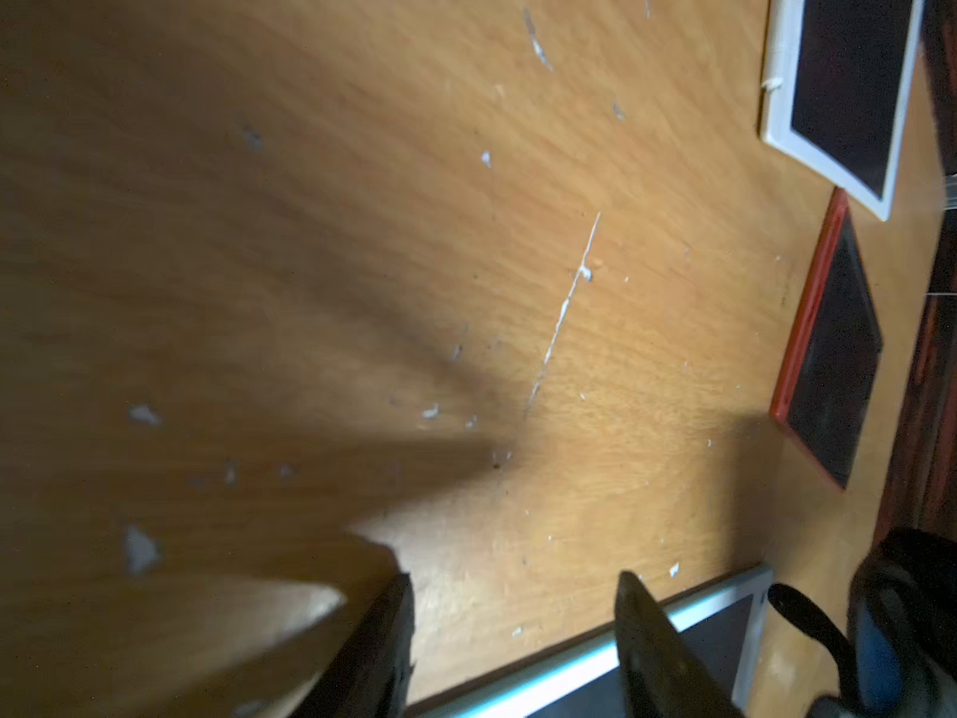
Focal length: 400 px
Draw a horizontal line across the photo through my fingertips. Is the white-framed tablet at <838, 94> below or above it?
above

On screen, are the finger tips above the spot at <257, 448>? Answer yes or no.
no

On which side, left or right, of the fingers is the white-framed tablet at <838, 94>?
right

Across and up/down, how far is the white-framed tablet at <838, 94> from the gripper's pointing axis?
0.188 m right, 0.112 m up

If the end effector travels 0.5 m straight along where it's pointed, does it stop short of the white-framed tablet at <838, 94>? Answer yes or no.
no

